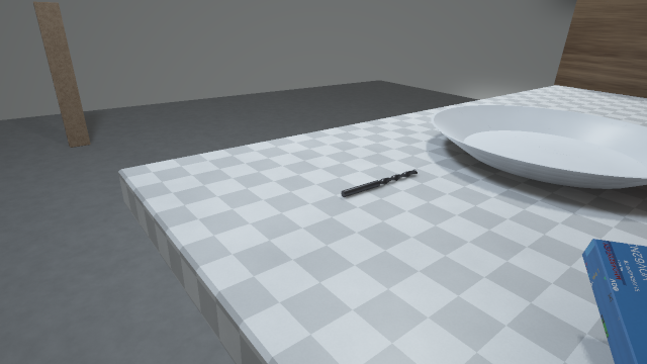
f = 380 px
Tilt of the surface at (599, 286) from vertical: 0 degrees
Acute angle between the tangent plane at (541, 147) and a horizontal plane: 0 degrees
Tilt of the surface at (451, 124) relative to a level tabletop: 34 degrees
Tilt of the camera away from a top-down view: 66 degrees
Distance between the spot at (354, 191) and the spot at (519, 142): 21 cm
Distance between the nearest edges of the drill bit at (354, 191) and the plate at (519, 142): 4 cm
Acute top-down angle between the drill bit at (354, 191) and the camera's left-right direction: 37 degrees
